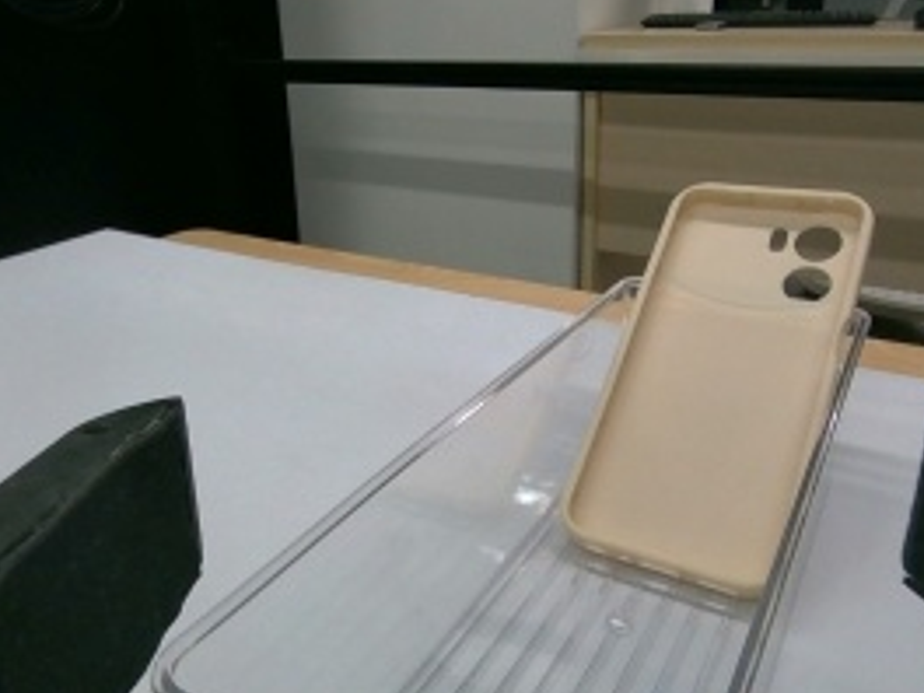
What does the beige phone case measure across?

The beige phone case is roughly 8.1 cm across.

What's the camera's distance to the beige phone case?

As far as I can tell, the beige phone case is 27.9 cm from the camera.

